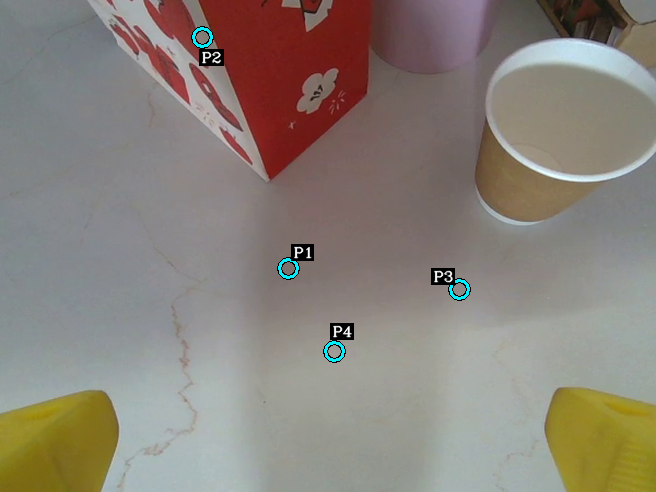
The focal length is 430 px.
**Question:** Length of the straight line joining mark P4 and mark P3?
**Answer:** 3.7 in

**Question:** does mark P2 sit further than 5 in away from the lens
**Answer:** yes

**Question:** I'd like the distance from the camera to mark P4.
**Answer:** 11.1 in

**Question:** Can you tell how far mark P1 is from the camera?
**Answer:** 11.9 in

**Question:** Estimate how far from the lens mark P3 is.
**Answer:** 11.3 in

